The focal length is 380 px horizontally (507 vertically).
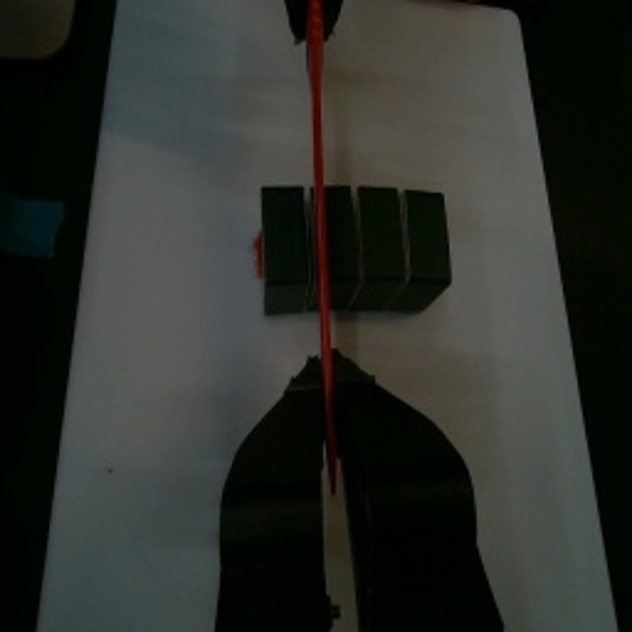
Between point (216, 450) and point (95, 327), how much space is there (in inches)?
2.86

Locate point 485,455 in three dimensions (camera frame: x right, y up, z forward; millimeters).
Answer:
(82, -51, 186)

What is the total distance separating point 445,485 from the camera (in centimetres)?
7.4

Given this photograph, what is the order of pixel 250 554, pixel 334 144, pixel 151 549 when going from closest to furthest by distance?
1. pixel 250 554
2. pixel 151 549
3. pixel 334 144

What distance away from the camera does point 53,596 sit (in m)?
0.153

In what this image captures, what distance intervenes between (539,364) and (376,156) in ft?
0.402

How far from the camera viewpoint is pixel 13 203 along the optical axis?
190 mm

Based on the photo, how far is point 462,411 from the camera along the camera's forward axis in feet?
0.622

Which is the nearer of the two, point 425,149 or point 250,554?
point 250,554

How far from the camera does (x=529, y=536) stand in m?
0.179

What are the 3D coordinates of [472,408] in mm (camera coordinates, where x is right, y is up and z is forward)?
(78, -34, 190)

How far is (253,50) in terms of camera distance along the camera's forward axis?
222 millimetres

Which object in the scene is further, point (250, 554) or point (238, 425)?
point (238, 425)

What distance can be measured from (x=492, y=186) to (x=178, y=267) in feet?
0.589

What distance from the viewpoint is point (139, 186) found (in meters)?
0.197

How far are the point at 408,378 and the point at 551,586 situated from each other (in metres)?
0.096

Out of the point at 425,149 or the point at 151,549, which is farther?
the point at 425,149

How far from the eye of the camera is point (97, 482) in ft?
0.535

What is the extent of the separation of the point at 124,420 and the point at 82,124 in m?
0.124

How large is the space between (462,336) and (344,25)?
161 mm

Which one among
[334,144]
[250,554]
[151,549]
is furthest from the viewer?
[334,144]

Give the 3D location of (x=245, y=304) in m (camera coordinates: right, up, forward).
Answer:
(-0.036, 0.004, 0.188)

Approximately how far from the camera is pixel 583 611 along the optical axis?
0.570 feet
